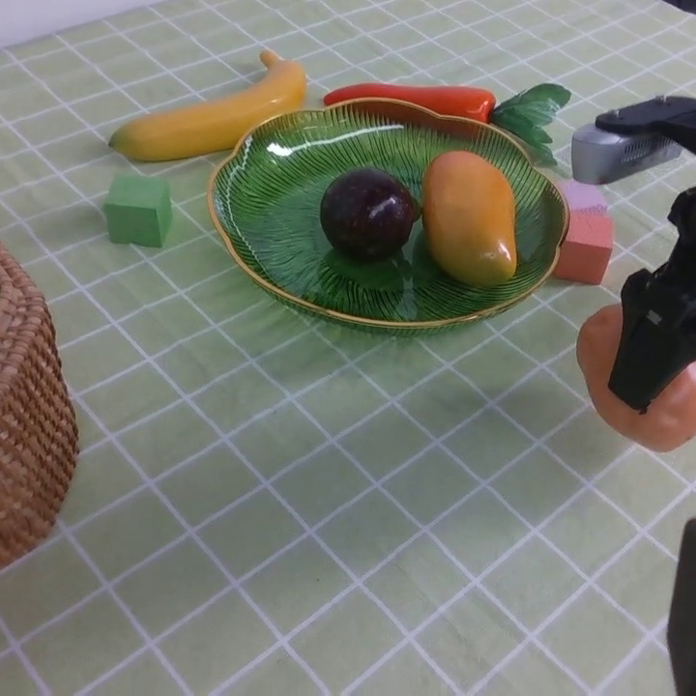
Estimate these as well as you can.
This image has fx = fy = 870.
When the wrist drifts left in the image from above the lumpy orange-brown potato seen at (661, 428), is it going away from or toward the fruit seen at (202, 129)?
Answer:
toward
When the fruit seen at (202, 129) is spotted after the lumpy orange-brown potato during a straight side-to-side glance across the photo, toward which side, left or right, is the glance moving?
Answer:
left
Reading the scene left to right like a line of text, which comes first, the green block seen at (137, 199) or the carrot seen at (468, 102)?
Answer:
the green block
Camera's view: is leftward or rightward the way to push the carrot so it ends up touching the green block seen at (137, 199)?
Answer:
leftward
